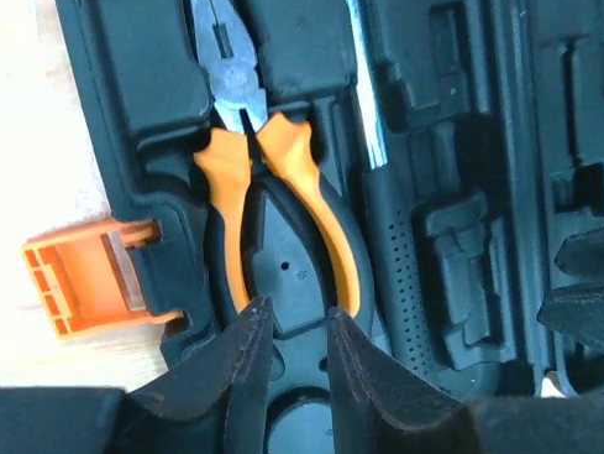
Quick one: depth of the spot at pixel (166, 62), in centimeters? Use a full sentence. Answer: From the lens, the spot at pixel (166, 62) is about 14.3 cm away.
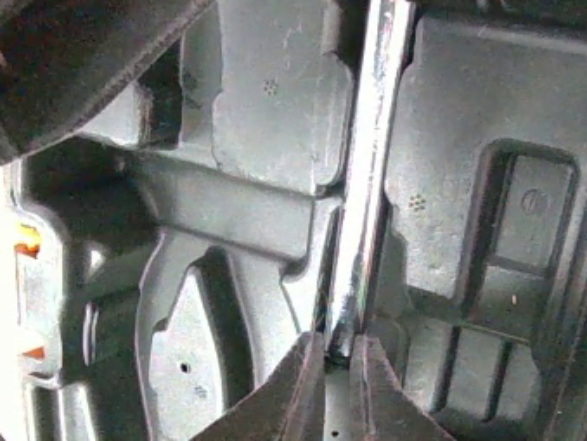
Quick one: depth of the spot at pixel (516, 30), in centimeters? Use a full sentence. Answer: From the lens, the spot at pixel (516, 30) is about 11.5 cm away.
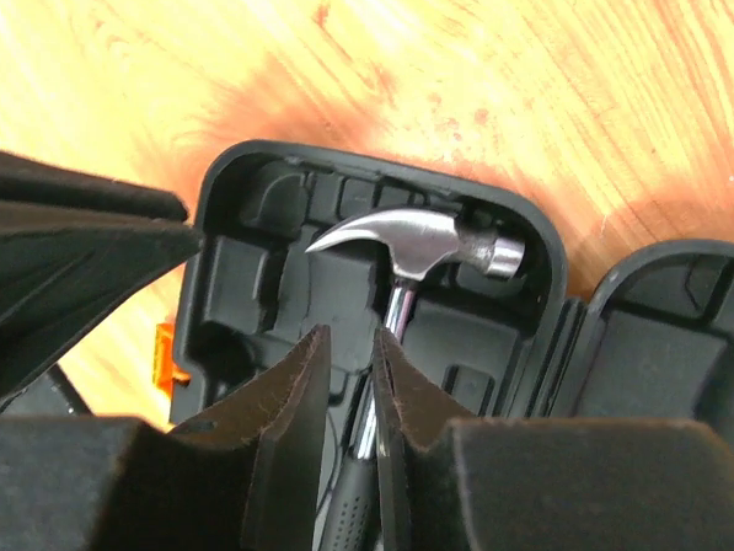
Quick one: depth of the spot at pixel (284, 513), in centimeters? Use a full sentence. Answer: From the lens, the spot at pixel (284, 513) is about 6.6 cm away.
